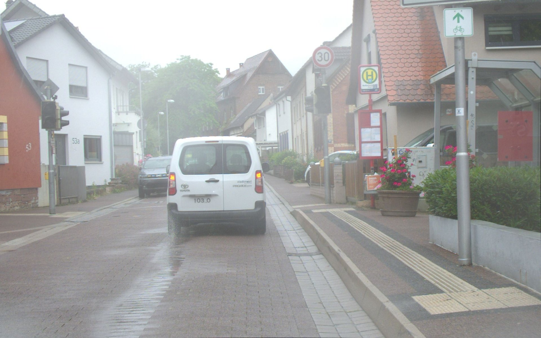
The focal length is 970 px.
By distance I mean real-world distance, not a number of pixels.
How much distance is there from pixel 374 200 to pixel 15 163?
12.1 meters

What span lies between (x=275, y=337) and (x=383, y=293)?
1429 millimetres

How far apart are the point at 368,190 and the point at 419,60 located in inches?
233

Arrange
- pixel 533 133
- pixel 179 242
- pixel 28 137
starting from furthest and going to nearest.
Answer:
pixel 28 137
pixel 179 242
pixel 533 133

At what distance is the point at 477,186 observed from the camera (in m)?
10.7

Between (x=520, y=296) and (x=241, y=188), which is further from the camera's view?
(x=241, y=188)

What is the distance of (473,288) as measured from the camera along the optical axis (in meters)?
8.64

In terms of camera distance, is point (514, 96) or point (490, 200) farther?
point (514, 96)

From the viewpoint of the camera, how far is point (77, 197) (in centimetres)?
3414

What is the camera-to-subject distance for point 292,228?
742 inches

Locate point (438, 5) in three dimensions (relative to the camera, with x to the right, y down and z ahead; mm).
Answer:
(1770, -1659, 10063)

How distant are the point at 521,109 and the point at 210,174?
18.3 ft

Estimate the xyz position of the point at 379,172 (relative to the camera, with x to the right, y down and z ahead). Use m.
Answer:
(2.42, 0.15, 21.15)

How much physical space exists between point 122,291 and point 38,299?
0.90m

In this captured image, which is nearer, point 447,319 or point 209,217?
point 447,319

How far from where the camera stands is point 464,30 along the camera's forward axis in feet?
83.7

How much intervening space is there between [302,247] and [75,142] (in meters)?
28.5

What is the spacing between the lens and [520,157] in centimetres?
1431

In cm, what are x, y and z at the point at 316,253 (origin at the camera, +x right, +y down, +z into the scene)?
(72, 132, 1455)

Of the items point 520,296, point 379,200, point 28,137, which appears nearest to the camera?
point 520,296

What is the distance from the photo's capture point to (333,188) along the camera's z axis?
25.9 meters

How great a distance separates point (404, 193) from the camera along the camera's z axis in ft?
58.3

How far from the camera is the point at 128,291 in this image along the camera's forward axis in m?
10.5
